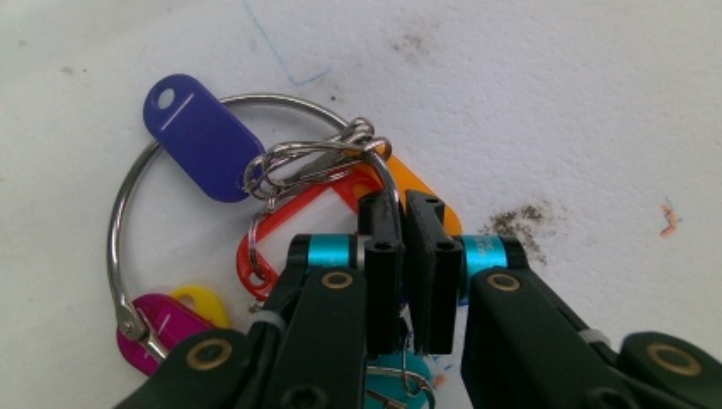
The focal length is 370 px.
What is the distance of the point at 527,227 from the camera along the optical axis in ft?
0.405

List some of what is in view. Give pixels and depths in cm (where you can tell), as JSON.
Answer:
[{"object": "smaller split ring", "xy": [310, 161]}, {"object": "white mat", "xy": [552, 94], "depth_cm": 12.9}]

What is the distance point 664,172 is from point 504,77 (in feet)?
0.216

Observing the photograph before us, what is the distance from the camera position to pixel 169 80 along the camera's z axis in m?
0.113

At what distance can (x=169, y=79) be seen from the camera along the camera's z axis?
0.113 meters

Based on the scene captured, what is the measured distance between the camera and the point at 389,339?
0.081 meters

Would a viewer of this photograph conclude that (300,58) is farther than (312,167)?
Yes

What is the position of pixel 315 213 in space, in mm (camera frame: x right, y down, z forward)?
(-12, 2, 99)

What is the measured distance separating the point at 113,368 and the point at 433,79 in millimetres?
136

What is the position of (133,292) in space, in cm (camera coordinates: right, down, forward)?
(-7.0, 2.7, 11.2)

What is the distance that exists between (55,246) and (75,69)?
5.7cm

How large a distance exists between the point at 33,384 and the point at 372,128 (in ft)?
0.405

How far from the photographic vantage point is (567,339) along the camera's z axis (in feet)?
0.185

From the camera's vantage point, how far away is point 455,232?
12.0 cm

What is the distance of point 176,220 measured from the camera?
4.55 inches

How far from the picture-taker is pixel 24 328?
0.358 ft

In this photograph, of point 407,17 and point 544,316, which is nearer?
point 544,316
